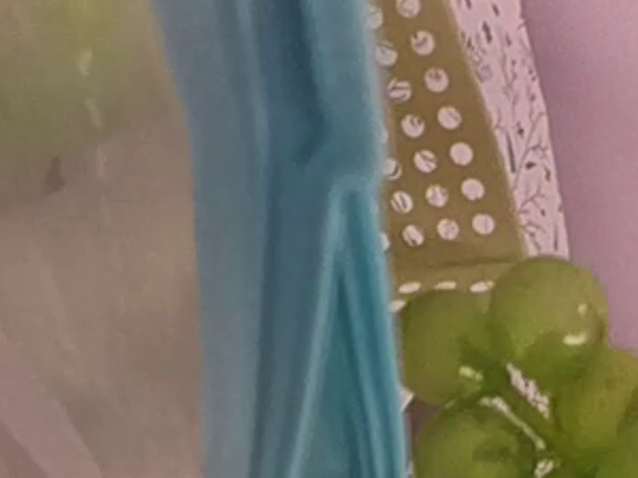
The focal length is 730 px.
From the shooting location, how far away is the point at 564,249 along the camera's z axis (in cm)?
60.6

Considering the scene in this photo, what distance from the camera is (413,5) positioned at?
0.26m

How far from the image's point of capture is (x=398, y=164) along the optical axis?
288 millimetres

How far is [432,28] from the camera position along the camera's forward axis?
0.26 m

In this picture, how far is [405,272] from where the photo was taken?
307mm

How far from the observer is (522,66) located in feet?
1.89

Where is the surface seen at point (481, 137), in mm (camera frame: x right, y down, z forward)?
(61, -39, 267)

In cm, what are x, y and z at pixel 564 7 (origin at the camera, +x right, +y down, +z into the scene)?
(22.8, -21.6, 62.6)

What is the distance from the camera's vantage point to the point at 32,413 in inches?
7.34

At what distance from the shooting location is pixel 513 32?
573 mm

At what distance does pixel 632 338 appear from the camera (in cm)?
65.5
